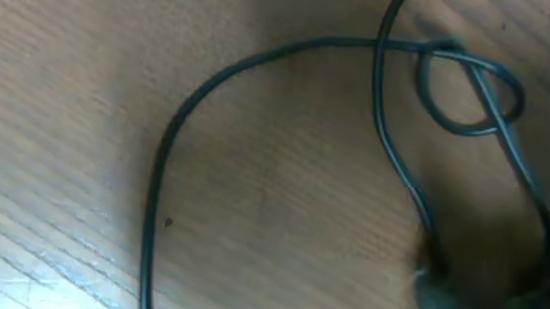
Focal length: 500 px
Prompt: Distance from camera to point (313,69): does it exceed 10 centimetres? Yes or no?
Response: Yes.

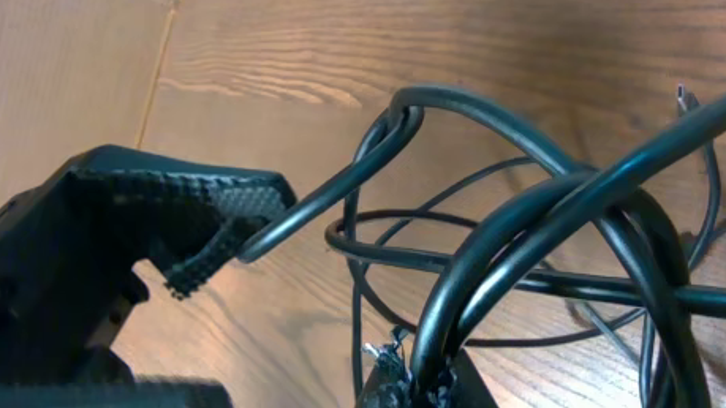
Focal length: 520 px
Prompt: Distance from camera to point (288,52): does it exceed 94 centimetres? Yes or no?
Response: No.

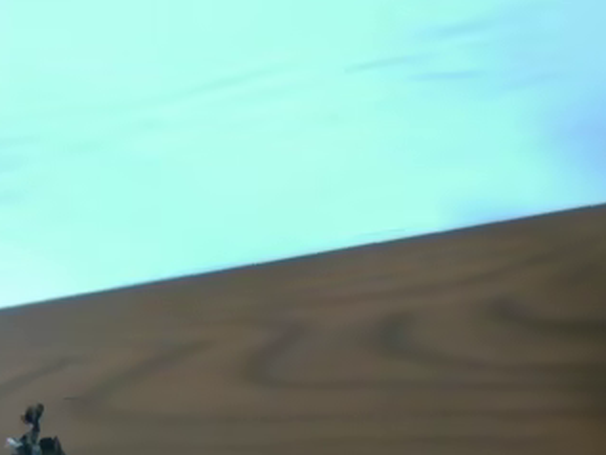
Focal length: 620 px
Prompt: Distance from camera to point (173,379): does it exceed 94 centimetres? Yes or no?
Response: No.

